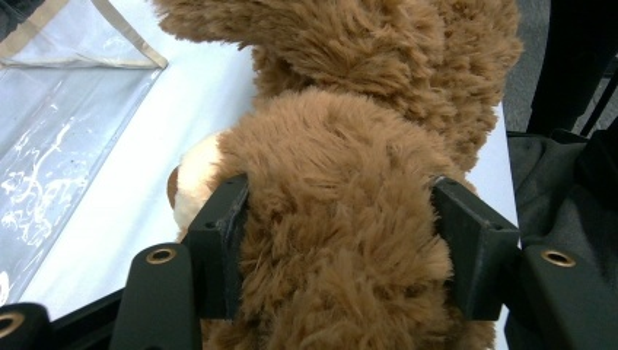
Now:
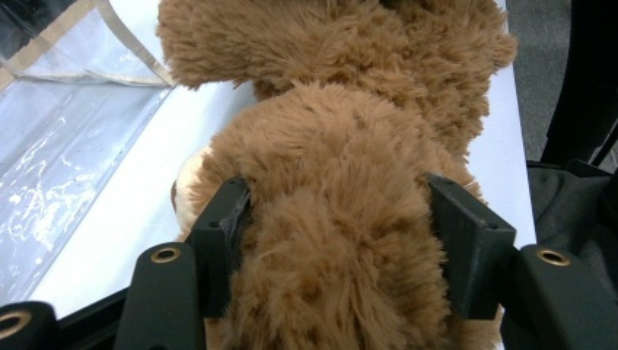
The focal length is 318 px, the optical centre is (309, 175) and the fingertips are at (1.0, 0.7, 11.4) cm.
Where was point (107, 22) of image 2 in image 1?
[94, 3]
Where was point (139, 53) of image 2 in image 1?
[127, 34]
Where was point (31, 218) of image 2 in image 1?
[29, 202]
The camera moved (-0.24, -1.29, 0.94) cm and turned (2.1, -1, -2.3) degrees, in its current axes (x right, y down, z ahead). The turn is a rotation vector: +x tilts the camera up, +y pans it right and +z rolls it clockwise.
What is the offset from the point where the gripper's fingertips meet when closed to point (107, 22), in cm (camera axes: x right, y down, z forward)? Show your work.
Match in image 1: (94, 3)
Lens distortion: small, but the shift is too small to rely on once the turn is undone
Depth ≈ 22.6 cm
Right of the camera ≈ -14.6 cm
Down from the camera ≈ -11.0 cm
From the fingertips = (right, down, depth) − fingertips = (-14.6, -11.0, 22.6) − (1.0, 0.7, 11.4) = (-15.6, -11.7, 11.2) cm
Between the fingers? no
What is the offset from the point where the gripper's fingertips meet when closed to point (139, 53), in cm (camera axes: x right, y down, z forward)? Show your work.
Match in image 1: (127, 34)
Lens distortion: small
Without the rotation = (127, 34) rotated by (-2.1, 1, 2.3) degrees = (142, 42)
Disparity in y = 42 − 53 = -11 px
Pixels from centre = 42 − 175 = -133 px
Depth = (focal length × move down − pixels from centre × move ahead) ÷ disparity = (318 × (-1.29) − (-133) × 0.94) ÷ (-11) = (-410.22 − (-125.02)) ÷ (-11) = -285.2 ÷ (-11) = 25.9 cm
Right of the camera ≈ -14.0 cm
Down from the camera ≈ -10.1 cm
From the fingertips = (right, down, depth) − fingertips = (-14.0, -10.1, 25.9) − (1.0, 0.7, 11.4) = (-15.0, -10.8, 14.5) cm
Between the fingers? no
